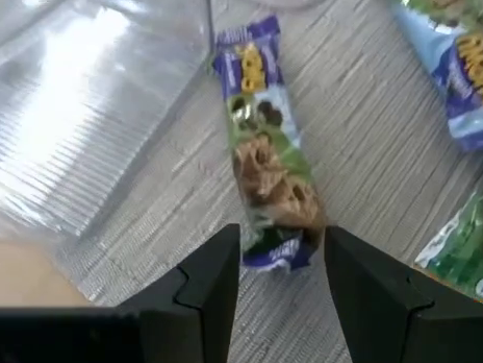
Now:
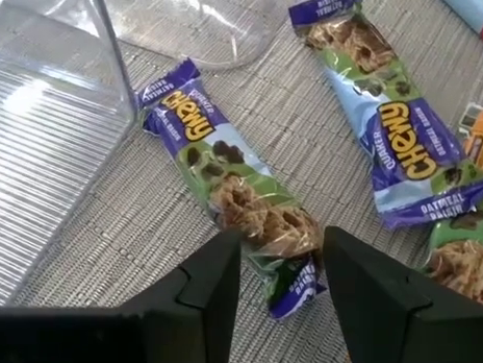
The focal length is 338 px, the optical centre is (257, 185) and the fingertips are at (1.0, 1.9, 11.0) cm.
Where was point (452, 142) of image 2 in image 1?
out of view
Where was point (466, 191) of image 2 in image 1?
out of view
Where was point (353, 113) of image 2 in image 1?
[425, 48]
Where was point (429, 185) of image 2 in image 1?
out of view
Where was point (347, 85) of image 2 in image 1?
[420, 20]
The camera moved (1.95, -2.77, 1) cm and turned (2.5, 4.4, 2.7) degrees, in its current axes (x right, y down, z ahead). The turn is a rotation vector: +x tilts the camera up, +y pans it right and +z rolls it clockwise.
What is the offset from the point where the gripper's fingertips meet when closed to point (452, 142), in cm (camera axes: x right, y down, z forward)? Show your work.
In image 1: out of view, so can't triangulate
Estimated depth ≈ 13.2 cm
Right of the camera = (x - centre x) * depth / focal length = (452 - 257) * 13.2 / 338 = 7.6 cm
Down from the camera = (y - centre y) * depth / focal length = (142 - 185) * 13.2 / 338 = -1.7 cm
Offset = (right, down, depth) - fingertips = (7.6, -1.7, 13.2) - (1.0, 1.9, 11.0) = (6.6, -3.6, 2.2) cm
Between the fingers? no
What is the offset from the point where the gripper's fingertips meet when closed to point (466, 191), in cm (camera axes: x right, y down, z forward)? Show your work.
In image 1: out of view, so can't triangulate
Estimated depth ≈ 12.6 cm
Right of the camera = (x - centre x) * depth / focal length = (466 - 257) * 12.6 / 338 = 7.8 cm
Down from the camera = (y - centre y) * depth / focal length = (191 - 185) * 12.6 / 338 = 0.2 cm
Offset = (right, down, depth) - fingertips = (7.8, 0.2, 12.6) - (1.0, 1.9, 11.0) = (6.8, -1.7, 1.6) cm
Between the fingers? no
